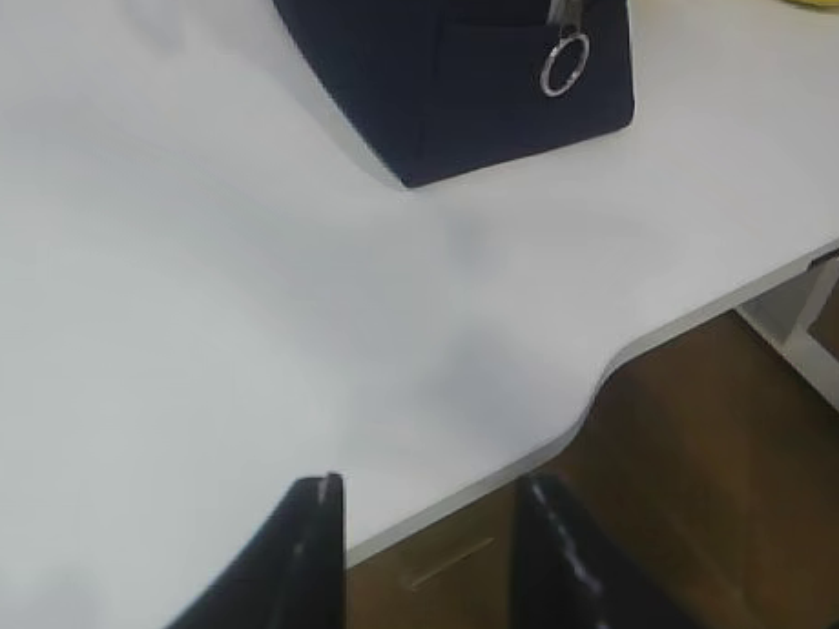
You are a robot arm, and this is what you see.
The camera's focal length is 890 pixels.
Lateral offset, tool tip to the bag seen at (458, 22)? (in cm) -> Right 1.6 cm
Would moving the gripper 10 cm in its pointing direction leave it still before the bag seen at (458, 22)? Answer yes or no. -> Yes
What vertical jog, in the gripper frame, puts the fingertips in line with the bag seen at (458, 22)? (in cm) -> Up 4.7 cm
